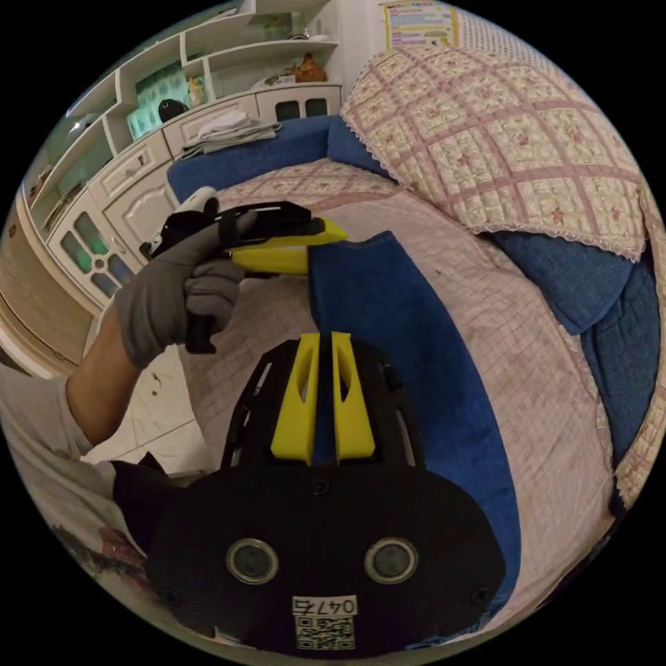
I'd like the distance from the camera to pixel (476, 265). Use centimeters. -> 30.9 centimeters, roughly.
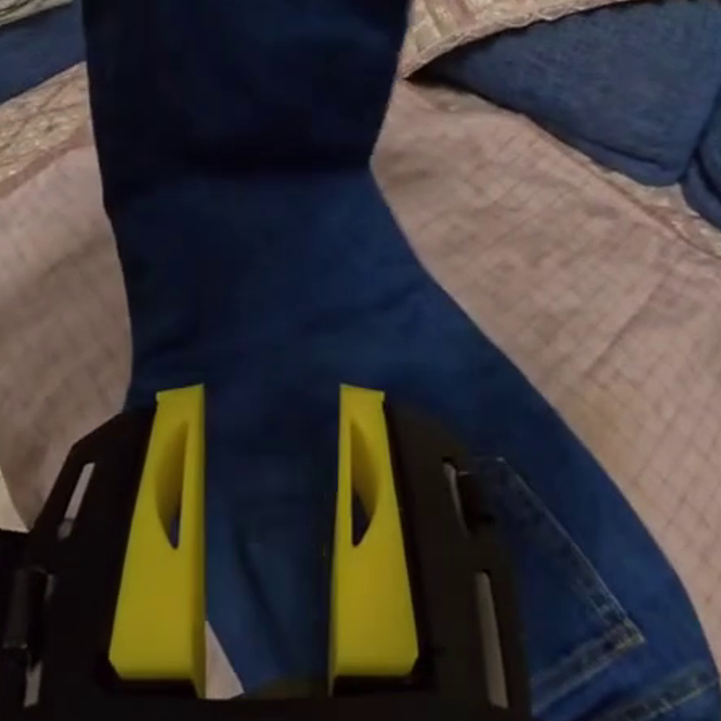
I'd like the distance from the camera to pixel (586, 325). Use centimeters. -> 35.1 centimeters, roughly.
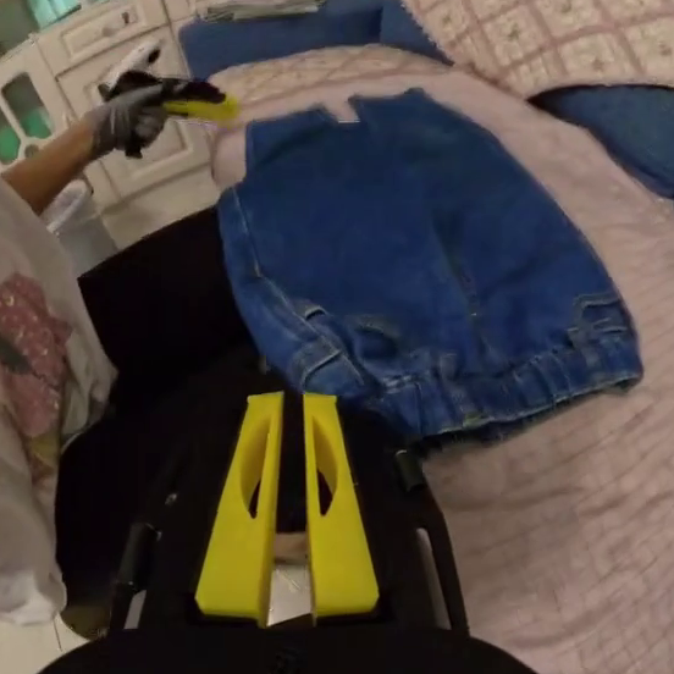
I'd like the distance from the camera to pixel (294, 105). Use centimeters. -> 69.0 centimeters, roughly.
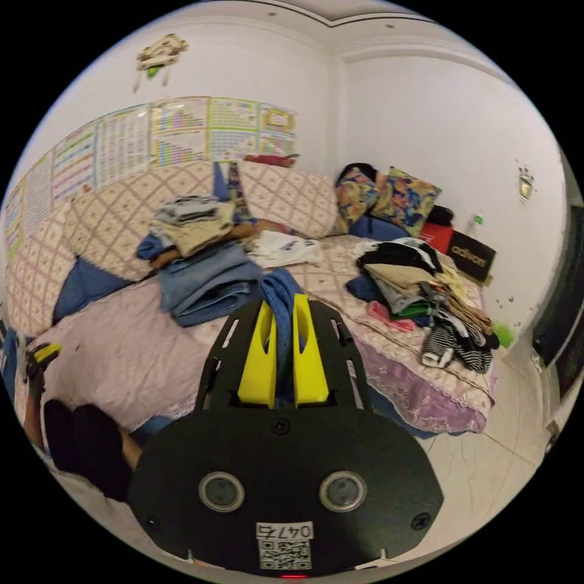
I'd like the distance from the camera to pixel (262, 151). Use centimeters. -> 124.8 centimeters, roughly.
